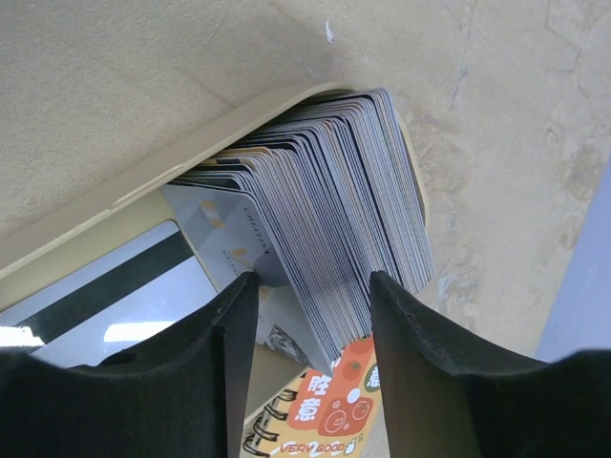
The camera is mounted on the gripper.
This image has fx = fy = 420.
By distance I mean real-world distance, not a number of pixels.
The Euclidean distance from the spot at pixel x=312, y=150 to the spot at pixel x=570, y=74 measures 0.248 m.
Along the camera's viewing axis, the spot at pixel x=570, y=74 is 0.278 m out.
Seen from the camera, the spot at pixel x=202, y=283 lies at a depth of 0.179 m.
